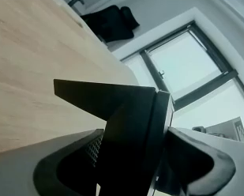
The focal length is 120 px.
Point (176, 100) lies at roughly 1.377m from the camera.
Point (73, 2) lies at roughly 0.925m from the camera.
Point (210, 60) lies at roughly 1.272m from the camera.
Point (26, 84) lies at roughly 0.138m from the camera.
